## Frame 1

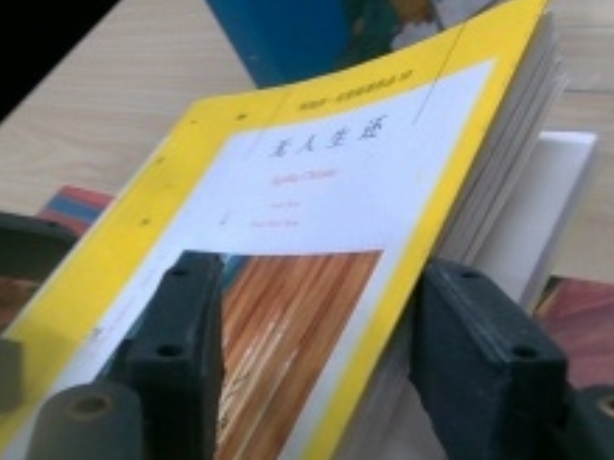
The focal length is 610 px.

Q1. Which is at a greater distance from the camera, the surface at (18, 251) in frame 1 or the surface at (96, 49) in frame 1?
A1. The surface at (96, 49) in frame 1

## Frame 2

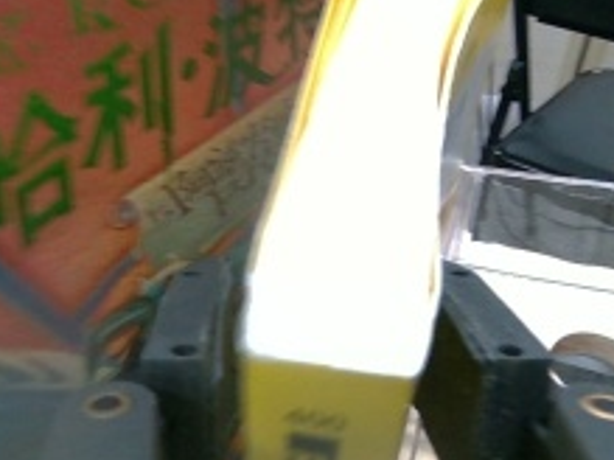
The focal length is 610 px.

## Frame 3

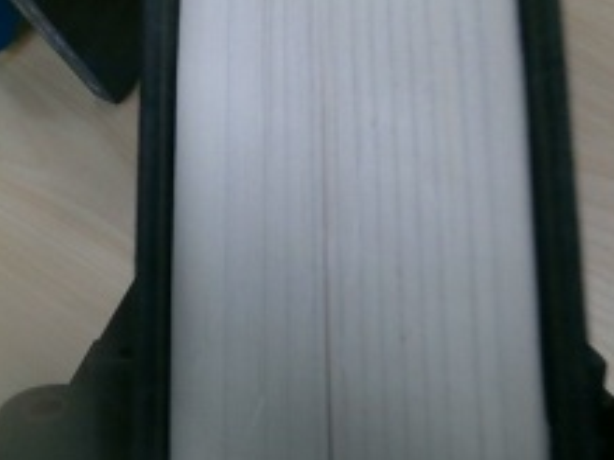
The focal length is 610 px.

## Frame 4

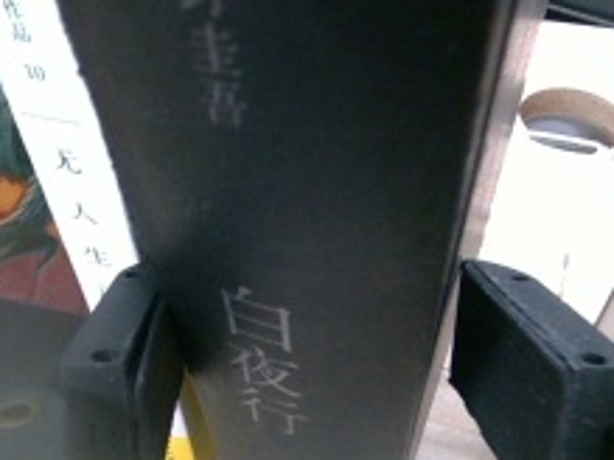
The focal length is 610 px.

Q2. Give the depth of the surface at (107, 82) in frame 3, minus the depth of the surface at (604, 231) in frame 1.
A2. 0.052m

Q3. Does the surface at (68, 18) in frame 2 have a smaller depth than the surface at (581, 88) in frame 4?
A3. Yes

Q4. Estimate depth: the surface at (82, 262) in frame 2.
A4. 0.117m

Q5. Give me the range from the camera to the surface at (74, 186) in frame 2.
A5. 0.110m

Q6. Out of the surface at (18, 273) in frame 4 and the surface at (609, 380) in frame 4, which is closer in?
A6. The surface at (609, 380) in frame 4

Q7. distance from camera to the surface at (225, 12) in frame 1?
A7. 0.257m

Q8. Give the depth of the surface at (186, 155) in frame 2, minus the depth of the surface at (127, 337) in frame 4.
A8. 0.062m

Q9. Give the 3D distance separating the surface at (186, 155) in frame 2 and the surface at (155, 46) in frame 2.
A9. 0.026m

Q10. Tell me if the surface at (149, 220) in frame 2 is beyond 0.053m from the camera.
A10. Yes

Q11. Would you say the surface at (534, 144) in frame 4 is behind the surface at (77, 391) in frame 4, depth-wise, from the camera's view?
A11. Yes

